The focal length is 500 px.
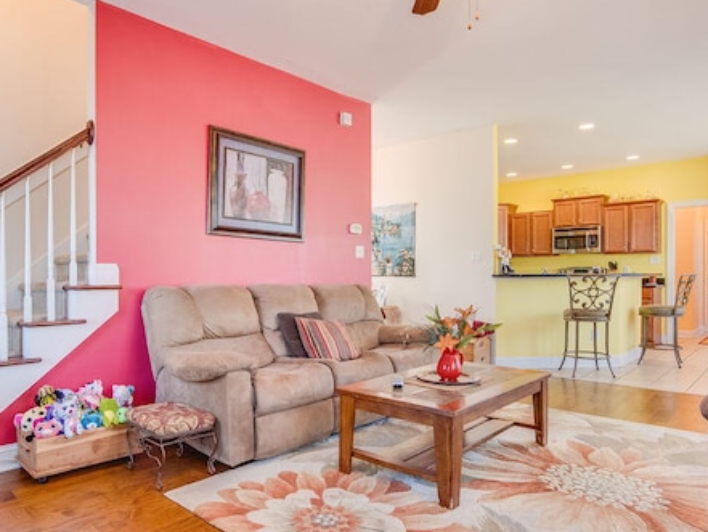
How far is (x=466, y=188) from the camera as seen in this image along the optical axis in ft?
19.6

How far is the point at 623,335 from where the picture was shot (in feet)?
19.4

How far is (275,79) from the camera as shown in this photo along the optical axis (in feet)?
13.6

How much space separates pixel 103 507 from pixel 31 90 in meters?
3.10

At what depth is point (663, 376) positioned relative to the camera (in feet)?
17.0

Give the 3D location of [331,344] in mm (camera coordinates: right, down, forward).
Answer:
(-161, 553, 3453)

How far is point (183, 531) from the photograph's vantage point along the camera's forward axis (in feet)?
6.50

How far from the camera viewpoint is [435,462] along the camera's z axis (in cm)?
223

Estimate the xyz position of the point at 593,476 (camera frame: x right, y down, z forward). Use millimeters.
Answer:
(1227, 1084, 2547)

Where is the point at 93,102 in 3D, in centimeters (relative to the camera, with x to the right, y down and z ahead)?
(-161, -101, 309)

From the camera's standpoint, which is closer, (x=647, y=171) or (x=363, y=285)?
(x=363, y=285)

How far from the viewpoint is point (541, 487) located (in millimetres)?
2397

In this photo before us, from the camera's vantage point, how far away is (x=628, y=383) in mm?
4852

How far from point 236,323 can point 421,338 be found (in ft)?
4.84

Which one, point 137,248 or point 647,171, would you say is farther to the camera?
point 647,171

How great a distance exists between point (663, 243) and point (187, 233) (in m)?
7.38

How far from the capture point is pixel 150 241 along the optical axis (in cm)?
332

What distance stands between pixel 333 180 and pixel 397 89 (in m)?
1.03

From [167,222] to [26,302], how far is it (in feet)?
3.33

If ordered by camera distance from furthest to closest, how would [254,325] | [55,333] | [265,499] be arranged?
[254,325] > [55,333] > [265,499]

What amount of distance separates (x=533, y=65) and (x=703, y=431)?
2990mm

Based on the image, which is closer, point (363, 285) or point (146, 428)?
point (146, 428)

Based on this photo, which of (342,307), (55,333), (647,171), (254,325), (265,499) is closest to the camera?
(265,499)
